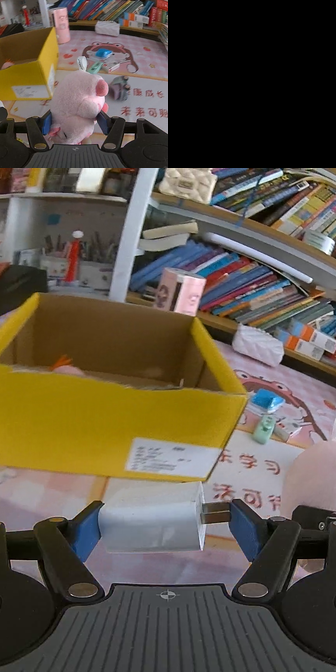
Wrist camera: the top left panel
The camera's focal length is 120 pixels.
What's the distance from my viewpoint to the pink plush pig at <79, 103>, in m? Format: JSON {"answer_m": 0.12}
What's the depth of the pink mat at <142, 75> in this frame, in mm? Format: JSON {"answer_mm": 351}
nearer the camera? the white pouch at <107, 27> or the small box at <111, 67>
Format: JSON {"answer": "small box"}
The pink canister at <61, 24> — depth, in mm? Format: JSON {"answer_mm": 450}
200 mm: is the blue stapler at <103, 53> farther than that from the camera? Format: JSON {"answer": true}
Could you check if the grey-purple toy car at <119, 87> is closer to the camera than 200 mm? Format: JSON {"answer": false}
